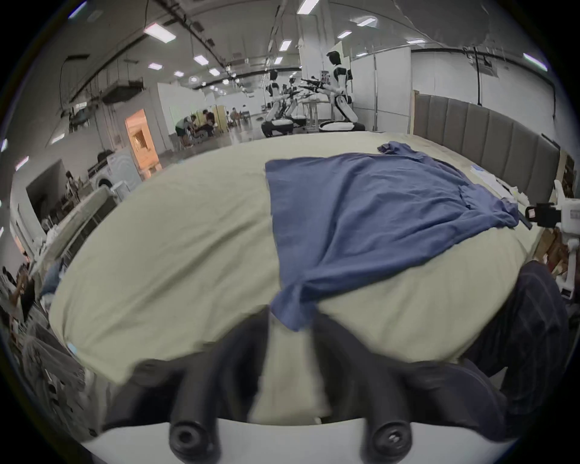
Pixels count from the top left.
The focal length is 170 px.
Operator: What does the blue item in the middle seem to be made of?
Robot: It seems to be made of soft, wrinkled fabric.
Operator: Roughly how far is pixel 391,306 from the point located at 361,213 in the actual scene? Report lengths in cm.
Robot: 16 cm
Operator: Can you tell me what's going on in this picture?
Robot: A blue cloth lies partly crumpled on a bed with a pale olive cover, in a large, brightly lit indoor space with robots and a few people in the background.
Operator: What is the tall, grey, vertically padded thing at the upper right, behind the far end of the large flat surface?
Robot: A padded headboard
